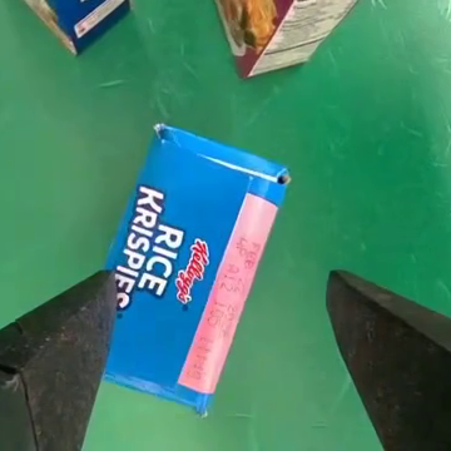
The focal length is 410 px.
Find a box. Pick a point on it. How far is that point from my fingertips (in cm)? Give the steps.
Where the fingertips would meet: pixel (231, 292), depth: about 10.9 cm
Box: pixel (188, 244), depth: about 12.3 cm
Forward = object depth - fingertip depth = 12.3 - 10.9 = 1.4 cm
Right of the fingertips: about -1.1 cm
Down from the fingertips: about -1.2 cm
Straight-line distance = sqrt(forward^2 + right^2 + down^2) = sqrt(1.4^2 + (-1.1)^2 + (-1.2)^2) = 2.1 cm
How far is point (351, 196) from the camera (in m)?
0.245
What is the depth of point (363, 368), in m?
0.089
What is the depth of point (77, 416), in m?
0.080
